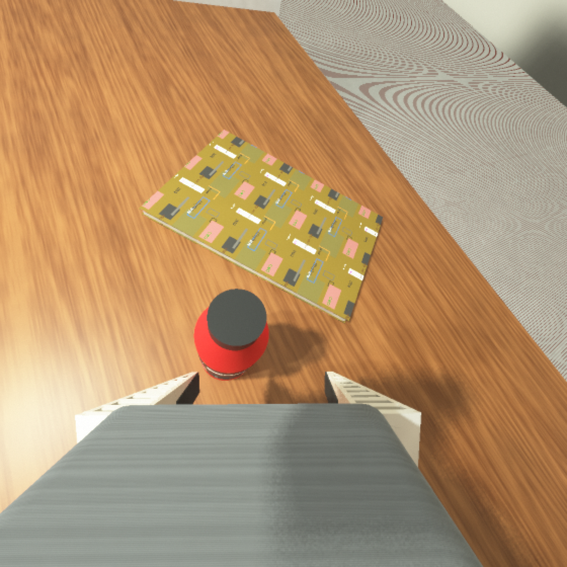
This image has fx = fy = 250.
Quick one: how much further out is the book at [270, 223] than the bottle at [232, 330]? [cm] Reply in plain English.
From the viewpoint, the book at [270, 223] is farther than the bottle at [232, 330] by approximately 16.7 cm.
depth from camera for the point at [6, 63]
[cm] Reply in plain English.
The z-distance from the camera to the point at [6, 63] is 30.4 cm.
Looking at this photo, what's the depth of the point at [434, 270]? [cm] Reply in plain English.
Along the camera's viewing axis, the point at [434, 270] is 33.7 cm out.
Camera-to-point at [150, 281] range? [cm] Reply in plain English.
Along the camera's viewing axis, the point at [150, 281] is 23.7 cm out.
